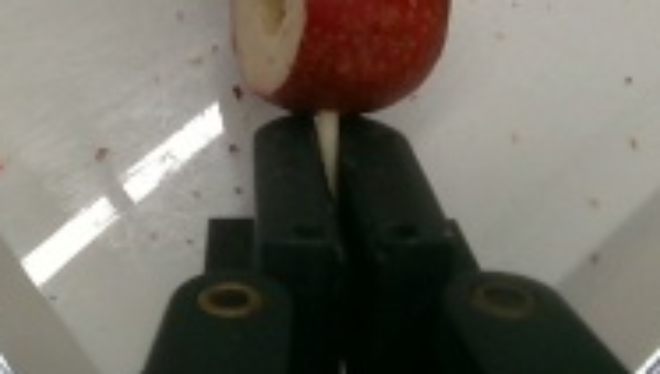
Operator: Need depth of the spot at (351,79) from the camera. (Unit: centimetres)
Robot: about 8.4 cm
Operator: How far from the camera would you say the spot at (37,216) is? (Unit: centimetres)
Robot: about 10.9 cm
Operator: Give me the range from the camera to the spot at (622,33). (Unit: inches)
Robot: about 5.4 in
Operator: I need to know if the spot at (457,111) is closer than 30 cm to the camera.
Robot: yep
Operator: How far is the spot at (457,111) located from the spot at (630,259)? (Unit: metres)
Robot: about 0.036 m
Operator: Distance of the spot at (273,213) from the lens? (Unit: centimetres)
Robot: about 8.1 cm
